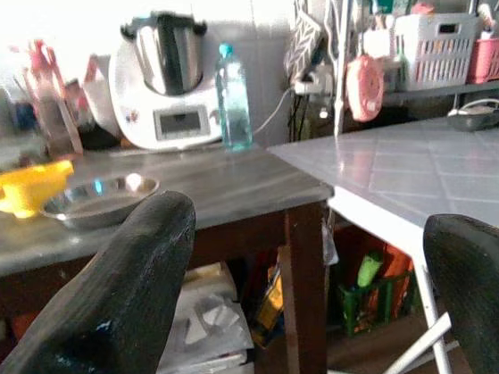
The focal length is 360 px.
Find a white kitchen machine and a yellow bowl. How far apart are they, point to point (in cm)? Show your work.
White kitchen machine: pixel (161, 75), depth ≈ 87.8 cm
Yellow bowl: pixel (24, 189), depth ≈ 53.1 cm
Difference in the image plane ≈ 29.4 cm
Depth difference = 87.8 - 53.1 = 34.7 cm
Straight-line distance = √(difference in the image plane² + depth difference²) = √(29.4² + 34.7²) = 45.5 cm
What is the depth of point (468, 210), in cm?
45.6
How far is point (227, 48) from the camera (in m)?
0.796
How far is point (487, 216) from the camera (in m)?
0.435
